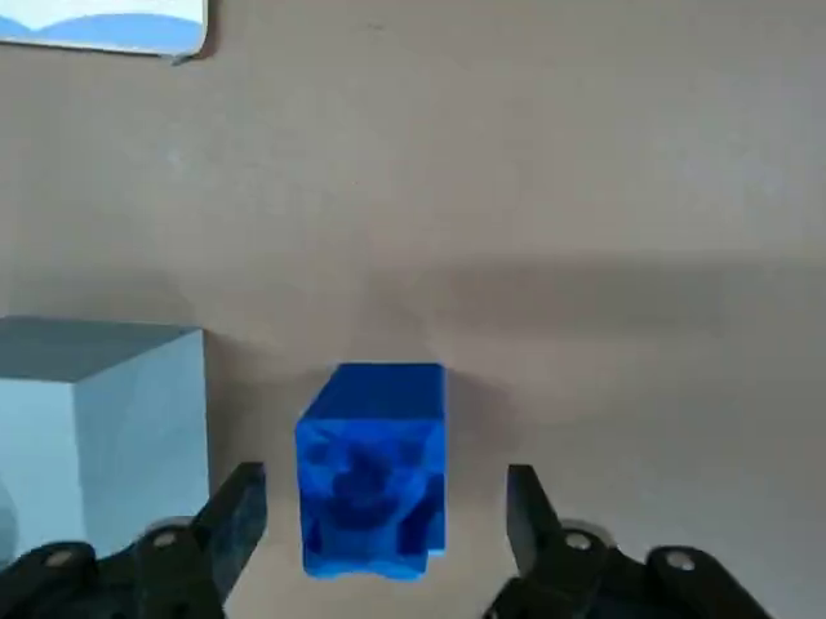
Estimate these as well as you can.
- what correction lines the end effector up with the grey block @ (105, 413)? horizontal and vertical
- About 3.5 inches to the left and 0.8 inches up.
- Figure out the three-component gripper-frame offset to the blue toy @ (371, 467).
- 0.2 inches to the left, 0.3 inches up and 0.4 inches back, relative to the hand.
